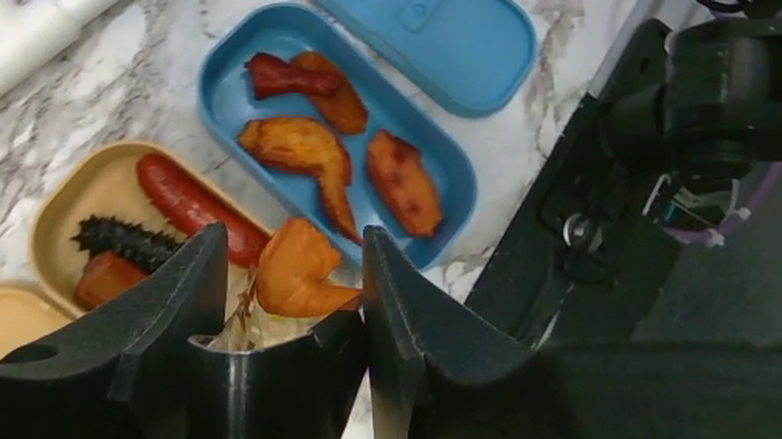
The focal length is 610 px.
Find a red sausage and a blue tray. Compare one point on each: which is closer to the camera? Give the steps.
Red sausage: pixel (185, 202), depth ≈ 36.0 cm
Blue tray: pixel (284, 30), depth ≈ 40.9 cm
Depths: 36.0 < 40.9
Answer: red sausage
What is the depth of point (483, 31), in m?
0.449
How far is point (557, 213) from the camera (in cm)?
44.2
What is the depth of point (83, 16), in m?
0.372
